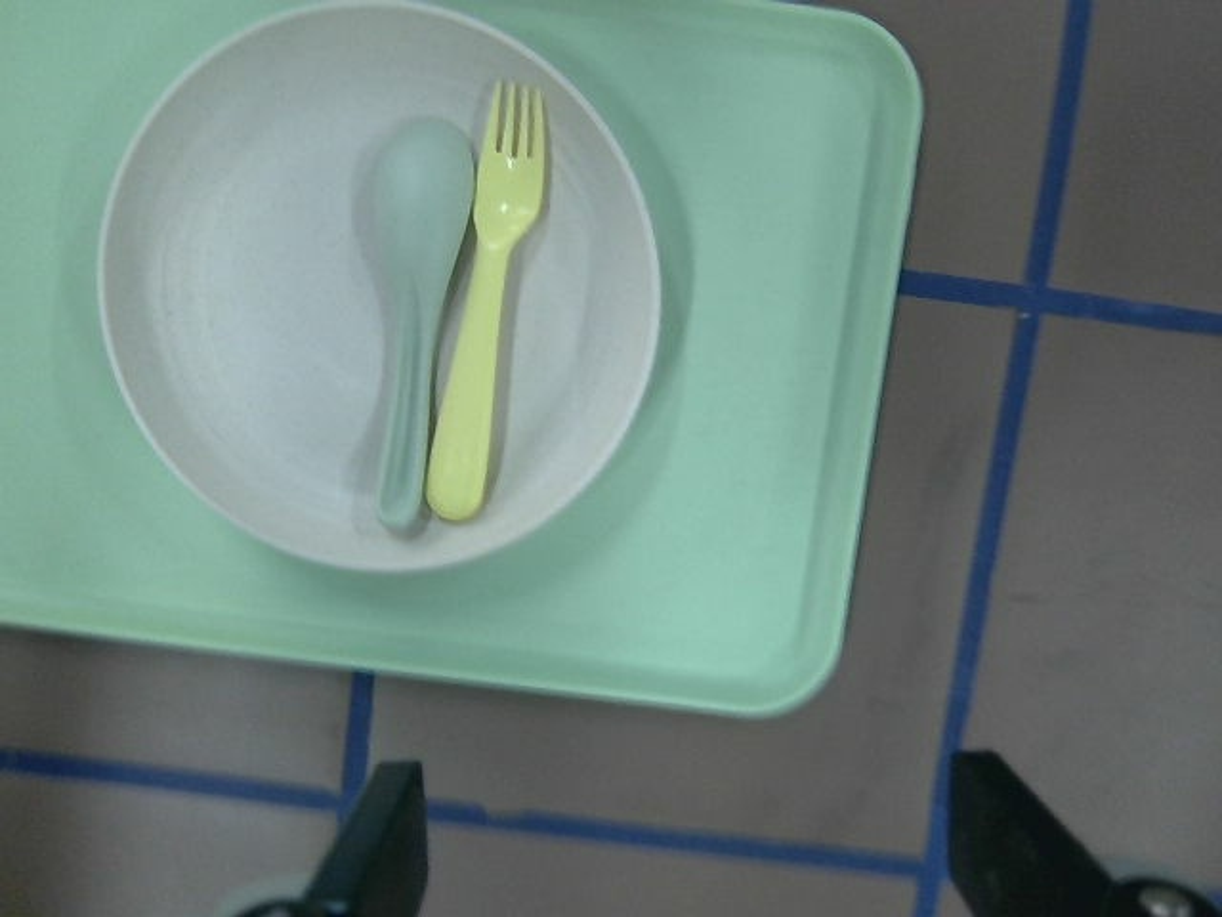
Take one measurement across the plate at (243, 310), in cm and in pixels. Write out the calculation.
Actual span ≈ 19.9 cm
Edge pixels: (100, 287), (659, 287)
Apparent span = 659 - 100 = 559 px
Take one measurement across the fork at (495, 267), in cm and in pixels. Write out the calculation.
Actual span ≈ 16.1 cm
Edge pixels: (453, 521), (526, 86)
Apparent span = √((526 - 453)² + (521 - 86)²) = 441 px
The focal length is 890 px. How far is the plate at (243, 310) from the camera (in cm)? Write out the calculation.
Distance from the camera = focal length · actual span / apparent span = 890 · 19.9 / 559 = 31.7 cm
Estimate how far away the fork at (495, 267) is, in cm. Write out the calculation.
Distance from the camera = focal length · actual span / apparent span = 890 · 16.1 / 441 = 32.5 cm
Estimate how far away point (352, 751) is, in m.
0.36
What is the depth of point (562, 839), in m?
0.37
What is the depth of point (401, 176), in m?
0.32
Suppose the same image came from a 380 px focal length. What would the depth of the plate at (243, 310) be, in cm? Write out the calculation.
Distance from the camera = focal length · actual span / apparent span = 380 · 19.9 / 559 = 13.5 cm
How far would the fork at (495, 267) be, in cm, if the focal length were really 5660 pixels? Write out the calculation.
Distance from the camera = focal length · actual span / apparent span = 5660 · 16.1 / 441 = 206.6 cm
